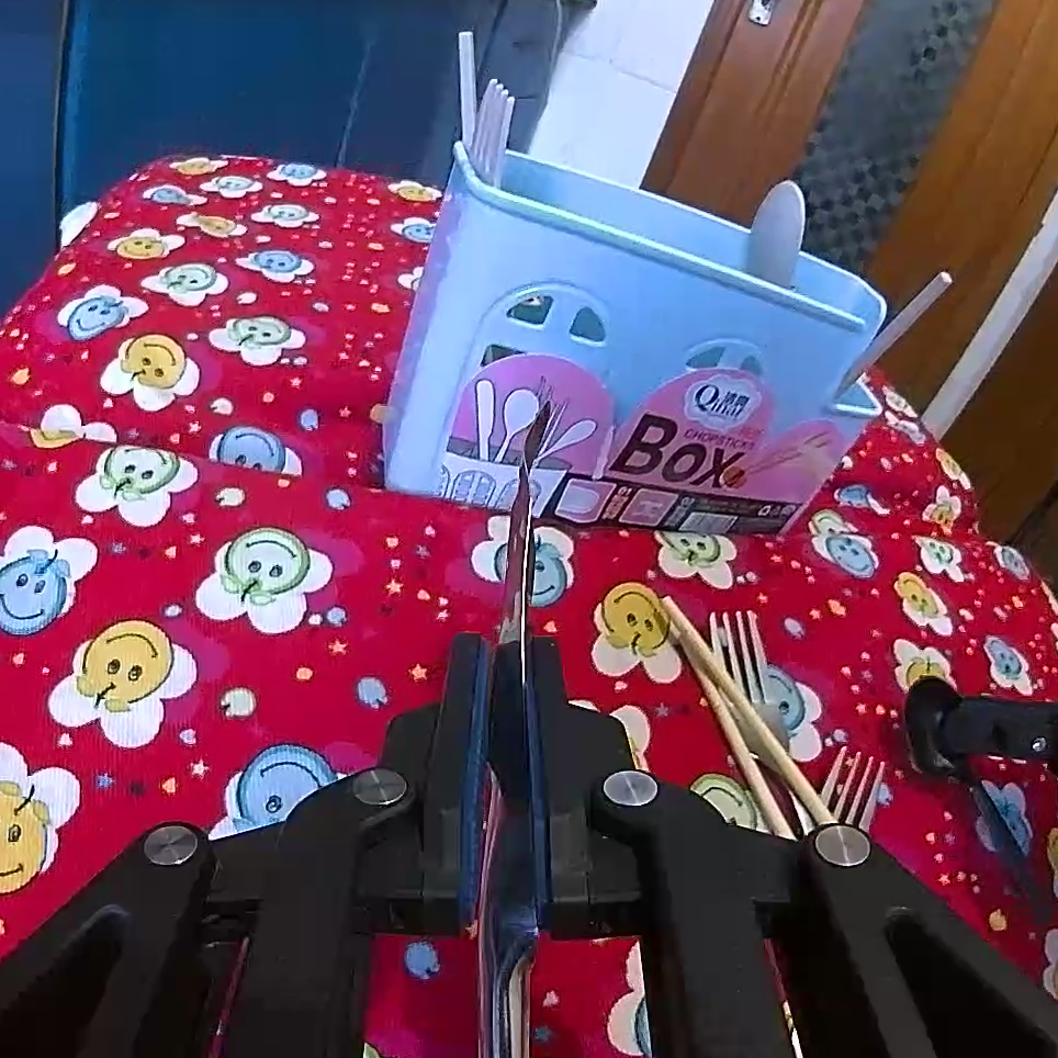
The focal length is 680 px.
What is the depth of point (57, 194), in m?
0.483
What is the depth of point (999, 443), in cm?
116.9
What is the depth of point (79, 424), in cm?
21.8
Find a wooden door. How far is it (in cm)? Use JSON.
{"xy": [912, 58], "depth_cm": 104.8}
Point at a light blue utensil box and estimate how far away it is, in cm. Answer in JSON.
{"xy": [638, 376], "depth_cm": 21.2}
